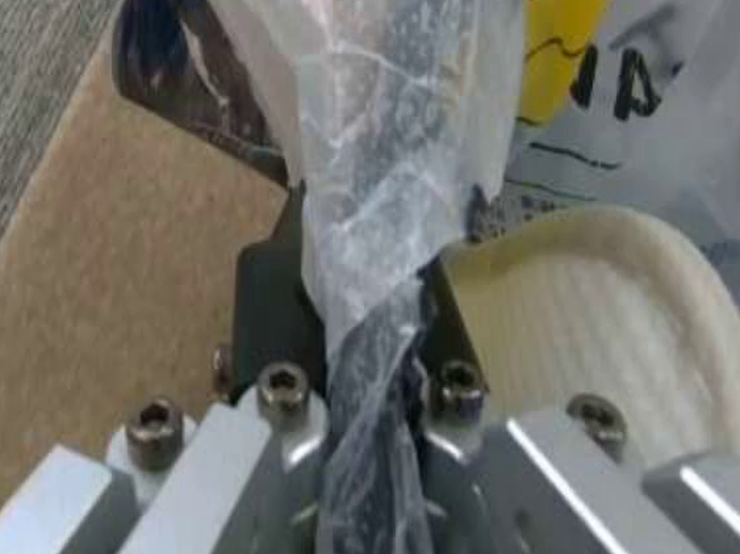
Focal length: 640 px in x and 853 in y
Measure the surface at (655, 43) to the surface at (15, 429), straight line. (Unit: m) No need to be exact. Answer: Approximately 0.32 metres.
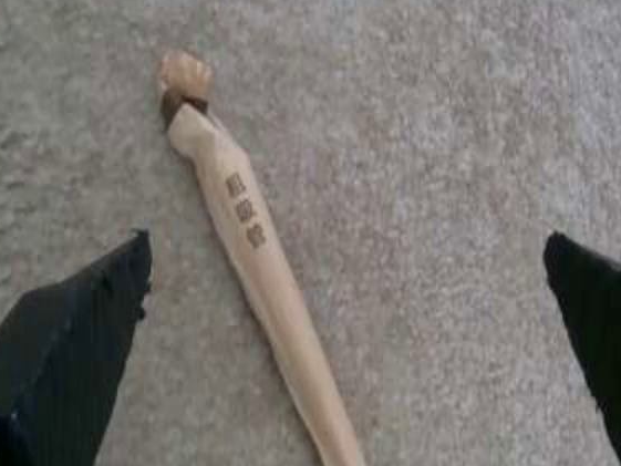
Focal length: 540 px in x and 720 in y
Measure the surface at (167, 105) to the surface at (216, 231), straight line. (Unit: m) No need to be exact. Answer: Approximately 0.04 metres.
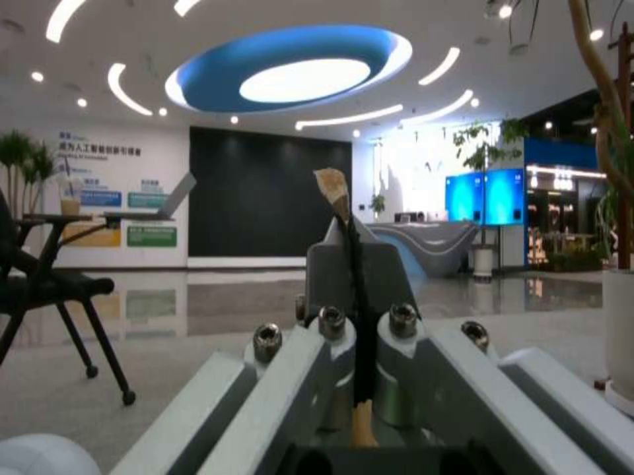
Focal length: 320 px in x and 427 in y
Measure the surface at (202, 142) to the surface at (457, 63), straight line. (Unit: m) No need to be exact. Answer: Approximately 4.81 metres.
